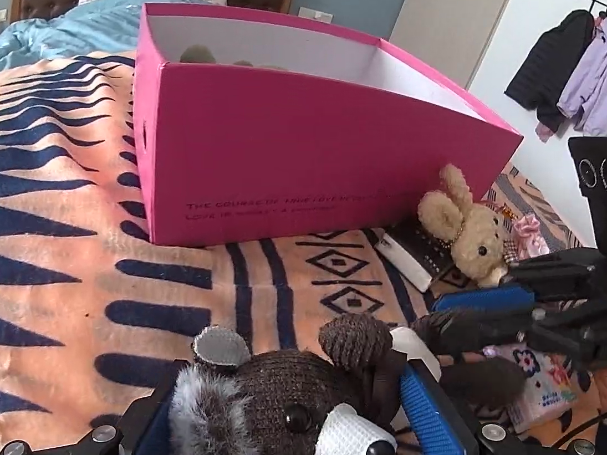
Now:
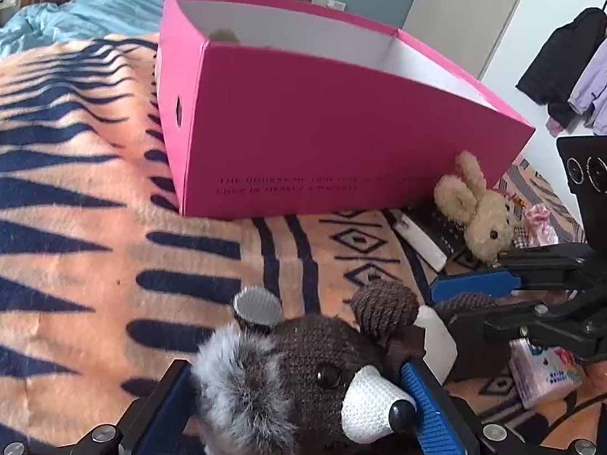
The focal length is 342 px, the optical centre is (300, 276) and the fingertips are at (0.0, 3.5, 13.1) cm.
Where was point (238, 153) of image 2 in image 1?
[205, 178]
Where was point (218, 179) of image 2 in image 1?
[186, 205]
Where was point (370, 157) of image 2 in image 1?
[347, 176]
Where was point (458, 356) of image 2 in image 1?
[443, 377]
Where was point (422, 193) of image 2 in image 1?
[406, 209]
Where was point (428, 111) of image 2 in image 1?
[412, 124]
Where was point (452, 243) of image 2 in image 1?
[437, 262]
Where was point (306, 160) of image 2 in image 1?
[278, 182]
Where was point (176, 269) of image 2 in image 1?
[145, 300]
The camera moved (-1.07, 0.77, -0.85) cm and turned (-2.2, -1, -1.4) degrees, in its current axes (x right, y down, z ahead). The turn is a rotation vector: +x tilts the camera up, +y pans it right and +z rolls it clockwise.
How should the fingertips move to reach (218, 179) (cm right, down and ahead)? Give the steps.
Match in image 1: (186, 205)
Lens distortion: too large to triangulate
Estimated depth ≈ 17.4 cm
Right of the camera ≈ -4.4 cm
Down from the camera ≈ -5.1 cm
From the fingertips = (right, down, depth) - fingertips = (-4.4, -5.1, 17.4) - (0.0, 3.5, 13.1) = (-4.4, -8.6, 4.3) cm
Between the fingers? no
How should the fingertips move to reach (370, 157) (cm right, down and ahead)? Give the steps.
Match in image 1: (347, 176)
Lens distortion: too large to triangulate
Estimated depth ≈ 20.1 cm
Right of the camera ≈ 4.4 cm
Down from the camera ≈ -7.4 cm
From the fingertips = (right, down, depth) - fingertips = (4.4, -7.4, 20.1) - (0.0, 3.5, 13.1) = (4.4, -10.9, 7.0) cm
Between the fingers? no
